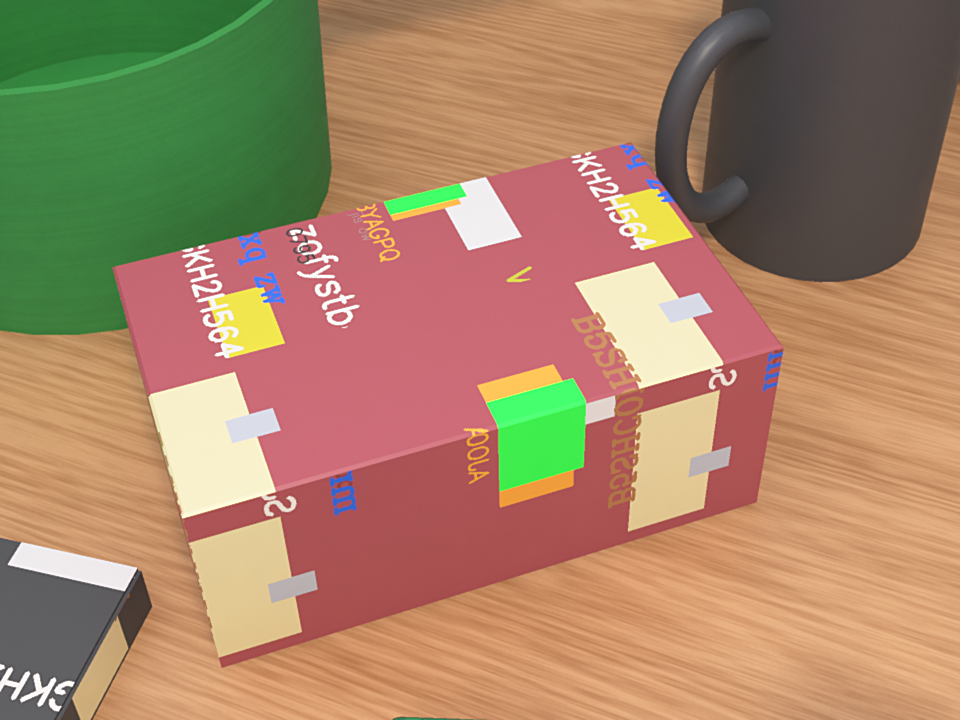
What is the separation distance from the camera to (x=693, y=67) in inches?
16.58

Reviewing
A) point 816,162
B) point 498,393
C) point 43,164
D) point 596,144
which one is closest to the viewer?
point 498,393

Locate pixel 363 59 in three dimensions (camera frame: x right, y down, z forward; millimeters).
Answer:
(-47, -122, 585)

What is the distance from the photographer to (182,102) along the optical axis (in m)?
0.427

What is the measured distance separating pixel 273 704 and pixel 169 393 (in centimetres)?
8.4

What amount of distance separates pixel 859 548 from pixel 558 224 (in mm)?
124

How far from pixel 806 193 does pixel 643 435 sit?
126mm

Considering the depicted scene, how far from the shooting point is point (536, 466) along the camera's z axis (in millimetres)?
369

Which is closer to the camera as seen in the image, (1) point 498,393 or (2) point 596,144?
(1) point 498,393

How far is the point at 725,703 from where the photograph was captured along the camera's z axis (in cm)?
37.0

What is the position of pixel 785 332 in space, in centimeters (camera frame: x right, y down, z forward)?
(9.9, -0.9, 46.6)

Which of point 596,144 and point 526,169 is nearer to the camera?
point 526,169

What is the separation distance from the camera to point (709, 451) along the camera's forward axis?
0.391 metres

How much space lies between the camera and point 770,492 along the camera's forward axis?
419 mm

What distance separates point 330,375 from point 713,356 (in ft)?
0.320

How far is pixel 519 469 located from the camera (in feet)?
1.205

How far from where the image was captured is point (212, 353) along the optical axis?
37.4cm
